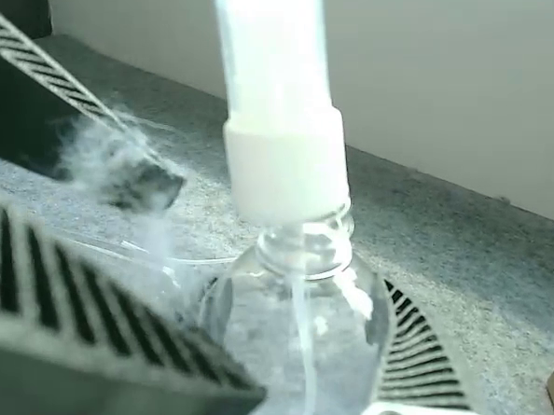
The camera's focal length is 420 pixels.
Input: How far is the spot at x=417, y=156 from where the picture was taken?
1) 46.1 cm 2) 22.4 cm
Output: 1
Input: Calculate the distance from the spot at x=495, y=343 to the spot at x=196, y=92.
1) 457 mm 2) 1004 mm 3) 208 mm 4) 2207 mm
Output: 1
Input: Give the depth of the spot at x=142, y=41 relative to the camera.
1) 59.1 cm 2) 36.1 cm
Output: 1
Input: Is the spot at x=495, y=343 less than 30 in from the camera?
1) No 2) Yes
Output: 2
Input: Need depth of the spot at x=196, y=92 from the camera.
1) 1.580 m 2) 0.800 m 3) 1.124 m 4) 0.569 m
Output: 4
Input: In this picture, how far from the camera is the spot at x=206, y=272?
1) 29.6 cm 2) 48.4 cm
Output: 1
